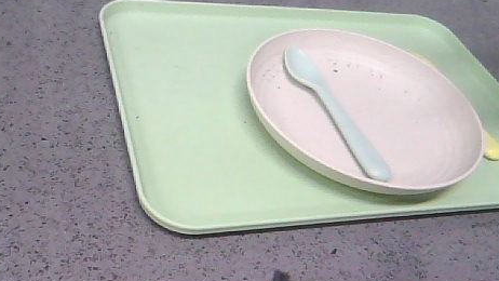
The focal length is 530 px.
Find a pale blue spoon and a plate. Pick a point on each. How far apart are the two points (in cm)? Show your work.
Pale blue spoon: at (300, 66), depth: about 47.2 cm
Plate: at (413, 115), depth: about 47.2 cm
Gap across the image: about 10.8 cm
Depth gap = 47.2 - 47.2 = 0.0 cm
Distance = sqrt(gap across the image^2 + depth gap^2) = sqrt(10.8^2 + 0.0^2) = 10.8 cm
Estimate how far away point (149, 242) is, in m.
0.330
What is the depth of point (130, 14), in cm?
49.2
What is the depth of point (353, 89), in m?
0.481
